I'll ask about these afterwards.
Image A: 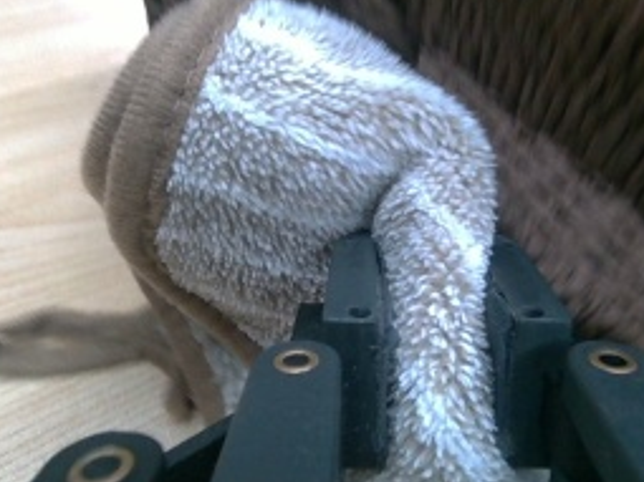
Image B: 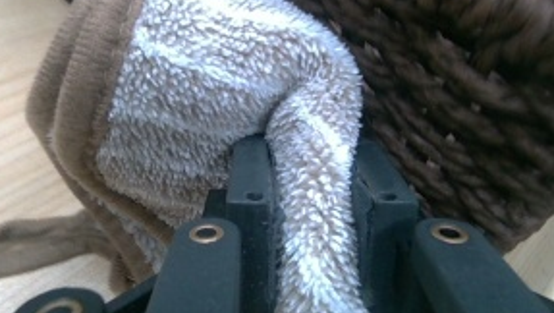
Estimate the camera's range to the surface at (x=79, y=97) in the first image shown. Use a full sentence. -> The distance between the camera and the surface at (x=79, y=97) in the first image shown comes out to 22.0 cm.
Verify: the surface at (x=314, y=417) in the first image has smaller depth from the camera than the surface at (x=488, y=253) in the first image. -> yes
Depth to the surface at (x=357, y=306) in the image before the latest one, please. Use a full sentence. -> From the lens, the surface at (x=357, y=306) in the image before the latest one is about 7.9 cm away.
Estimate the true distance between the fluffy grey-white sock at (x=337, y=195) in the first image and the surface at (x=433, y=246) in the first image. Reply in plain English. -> Straight-line distance, the fluffy grey-white sock at (x=337, y=195) in the first image to the surface at (x=433, y=246) in the first image: 1.9 cm.
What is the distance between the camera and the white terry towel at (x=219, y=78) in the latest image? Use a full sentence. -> The white terry towel at (x=219, y=78) in the latest image has a depth from the camera of 9.1 cm.
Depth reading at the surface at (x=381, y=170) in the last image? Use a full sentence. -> The depth of the surface at (x=381, y=170) in the last image is 8.8 cm.
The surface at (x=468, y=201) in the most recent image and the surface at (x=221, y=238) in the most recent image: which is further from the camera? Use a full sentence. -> Of the surface at (x=468, y=201) in the most recent image and the surface at (x=221, y=238) in the most recent image, the more distant from the viewpoint is the surface at (x=468, y=201) in the most recent image.
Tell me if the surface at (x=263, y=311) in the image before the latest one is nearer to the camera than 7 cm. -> no
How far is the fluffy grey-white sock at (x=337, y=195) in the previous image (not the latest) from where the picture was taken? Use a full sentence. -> The image puts the fluffy grey-white sock at (x=337, y=195) in the previous image (not the latest) at a depth of 9.5 cm.
